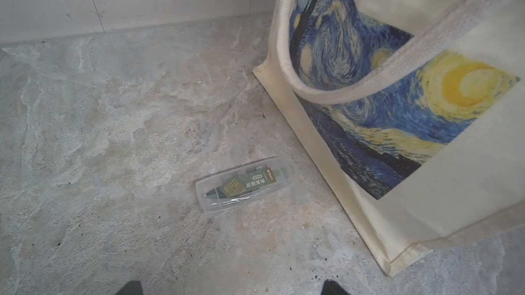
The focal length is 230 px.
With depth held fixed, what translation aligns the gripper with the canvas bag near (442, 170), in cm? The move is 15.9 centimetres to the right and 0.1 centimetres up.
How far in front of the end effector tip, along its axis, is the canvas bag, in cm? It's 8.9 centimetres.
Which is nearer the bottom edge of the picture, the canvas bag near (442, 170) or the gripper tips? The gripper tips are nearer the bottom of the picture than the canvas bag near (442, 170).
